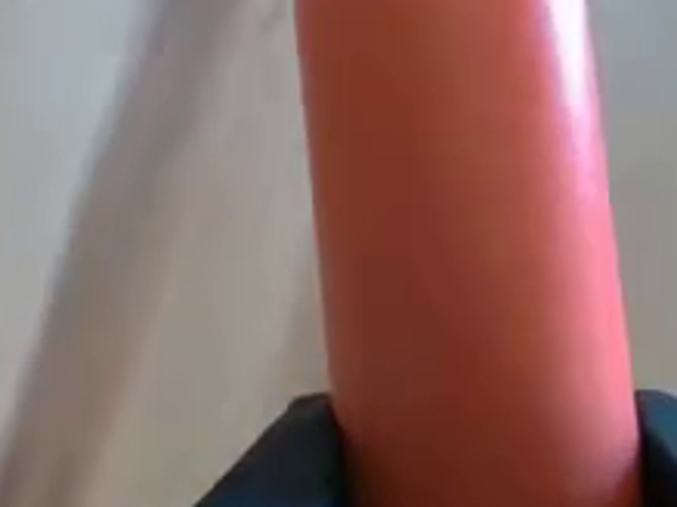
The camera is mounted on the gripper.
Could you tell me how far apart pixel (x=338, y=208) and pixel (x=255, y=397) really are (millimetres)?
roughly 103 mm
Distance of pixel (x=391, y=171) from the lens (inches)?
roughly 3.6 in
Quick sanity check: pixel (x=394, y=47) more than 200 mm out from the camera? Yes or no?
no
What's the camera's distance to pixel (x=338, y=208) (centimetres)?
roughly 9.6 cm
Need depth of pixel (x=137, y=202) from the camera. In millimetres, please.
roughly 196 mm
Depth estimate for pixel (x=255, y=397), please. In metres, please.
roughly 0.192 m
